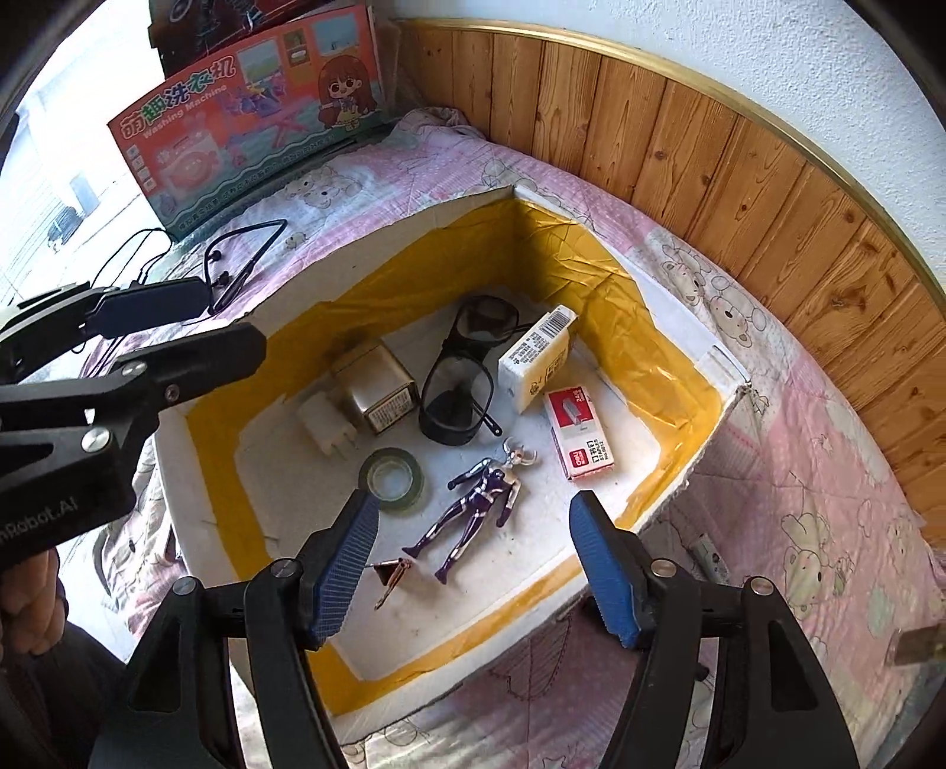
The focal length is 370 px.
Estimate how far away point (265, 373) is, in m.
0.236
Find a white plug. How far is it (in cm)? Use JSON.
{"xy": [323, 423], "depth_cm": 26.4}
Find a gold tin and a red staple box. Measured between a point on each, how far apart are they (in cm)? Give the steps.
Gold tin: pixel (376, 388), depth ≈ 24.7 cm
Red staple box: pixel (580, 432), depth ≈ 26.7 cm
Difference in the image plane ≈ 15.2 cm
Depth difference = 26.7 - 24.7 = 2.0 cm
Distance = sqrt(difference in the image plane^2 + depth difference^2) = sqrt(15.2^2 + 2.0^2) = 15.3 cm
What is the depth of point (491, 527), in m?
0.251
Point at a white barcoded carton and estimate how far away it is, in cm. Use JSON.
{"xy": [535, 358], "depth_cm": 25.1}
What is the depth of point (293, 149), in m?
0.491
